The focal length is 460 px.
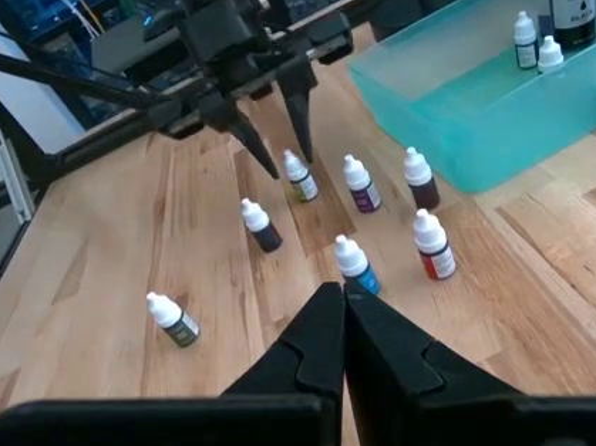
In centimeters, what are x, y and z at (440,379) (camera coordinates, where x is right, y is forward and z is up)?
(1.9, 6.1, -2.1)

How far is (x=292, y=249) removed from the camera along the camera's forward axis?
1.198 feet

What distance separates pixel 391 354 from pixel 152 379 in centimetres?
29.1

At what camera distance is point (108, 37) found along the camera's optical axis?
1198 mm

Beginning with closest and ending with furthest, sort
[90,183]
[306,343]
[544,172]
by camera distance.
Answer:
[306,343], [544,172], [90,183]

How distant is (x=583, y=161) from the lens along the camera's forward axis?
1.001 ft

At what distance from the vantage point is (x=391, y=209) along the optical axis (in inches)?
13.86

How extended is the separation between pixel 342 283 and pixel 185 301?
0.441 feet

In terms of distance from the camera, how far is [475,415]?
0.042m

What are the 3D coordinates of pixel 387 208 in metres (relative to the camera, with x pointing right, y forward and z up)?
(0.069, 0.354, 0.011)

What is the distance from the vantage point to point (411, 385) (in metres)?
0.060

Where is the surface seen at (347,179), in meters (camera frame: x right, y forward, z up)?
(0.037, 0.346, 0.032)

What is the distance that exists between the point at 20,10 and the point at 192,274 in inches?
147.15

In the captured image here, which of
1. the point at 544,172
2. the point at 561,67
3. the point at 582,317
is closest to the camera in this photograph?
the point at 582,317

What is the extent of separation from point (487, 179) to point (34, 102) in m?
2.963

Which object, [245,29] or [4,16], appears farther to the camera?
[4,16]

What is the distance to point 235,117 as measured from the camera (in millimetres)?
380

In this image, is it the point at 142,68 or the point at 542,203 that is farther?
the point at 142,68

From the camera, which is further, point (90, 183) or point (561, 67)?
point (90, 183)

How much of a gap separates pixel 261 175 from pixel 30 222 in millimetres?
393

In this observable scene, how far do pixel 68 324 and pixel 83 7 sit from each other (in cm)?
362.8

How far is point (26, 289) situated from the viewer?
1.660 ft

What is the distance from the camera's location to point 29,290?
50.1 cm
